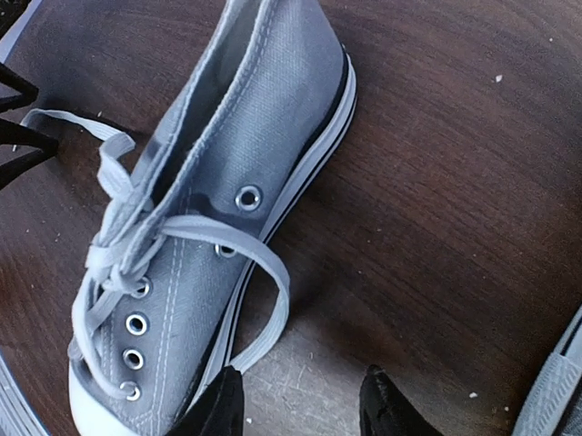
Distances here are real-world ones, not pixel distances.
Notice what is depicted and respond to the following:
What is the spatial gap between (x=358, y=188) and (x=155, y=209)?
0.280 ft

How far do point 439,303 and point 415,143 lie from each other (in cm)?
7.1

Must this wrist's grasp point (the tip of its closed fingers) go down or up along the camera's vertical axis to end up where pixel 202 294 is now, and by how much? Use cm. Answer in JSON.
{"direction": "up", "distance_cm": 2.6}

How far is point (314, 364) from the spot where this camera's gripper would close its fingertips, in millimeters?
40

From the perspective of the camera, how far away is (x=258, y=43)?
0.286 ft

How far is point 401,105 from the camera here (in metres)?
0.132

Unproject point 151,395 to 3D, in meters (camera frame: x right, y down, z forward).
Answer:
(-0.059, 0.074, 0.102)

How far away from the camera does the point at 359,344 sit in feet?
0.410

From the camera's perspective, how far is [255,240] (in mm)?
99

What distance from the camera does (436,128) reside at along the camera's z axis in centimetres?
12.6

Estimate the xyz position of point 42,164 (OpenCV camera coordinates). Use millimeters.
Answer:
(-220, -44, 204)

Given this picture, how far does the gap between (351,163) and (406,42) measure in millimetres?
73

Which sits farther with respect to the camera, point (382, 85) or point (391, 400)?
point (382, 85)

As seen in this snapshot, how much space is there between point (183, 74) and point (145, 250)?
128mm

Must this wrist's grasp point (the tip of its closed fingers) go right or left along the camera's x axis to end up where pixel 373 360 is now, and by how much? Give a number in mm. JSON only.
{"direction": "right", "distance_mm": 33}

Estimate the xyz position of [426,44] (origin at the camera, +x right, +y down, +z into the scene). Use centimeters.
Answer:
(6.7, -8.8, 13.1)

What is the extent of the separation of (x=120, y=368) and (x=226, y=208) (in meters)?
0.078

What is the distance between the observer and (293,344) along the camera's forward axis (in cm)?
13.3

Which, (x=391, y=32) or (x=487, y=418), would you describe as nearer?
(x=487, y=418)

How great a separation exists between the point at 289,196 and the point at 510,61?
13.5 centimetres

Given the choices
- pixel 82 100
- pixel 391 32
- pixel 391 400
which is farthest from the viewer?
pixel 82 100

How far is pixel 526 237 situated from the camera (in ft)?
0.362

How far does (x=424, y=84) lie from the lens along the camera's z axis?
13.0 cm

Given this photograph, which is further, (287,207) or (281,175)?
(287,207)

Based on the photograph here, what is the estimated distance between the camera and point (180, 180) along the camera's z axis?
86mm

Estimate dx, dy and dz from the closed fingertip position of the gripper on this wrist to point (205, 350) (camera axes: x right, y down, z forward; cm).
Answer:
(-3.8, 0.0, 2.1)

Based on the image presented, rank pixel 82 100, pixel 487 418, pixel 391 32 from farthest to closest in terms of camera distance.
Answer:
pixel 82 100 > pixel 391 32 > pixel 487 418
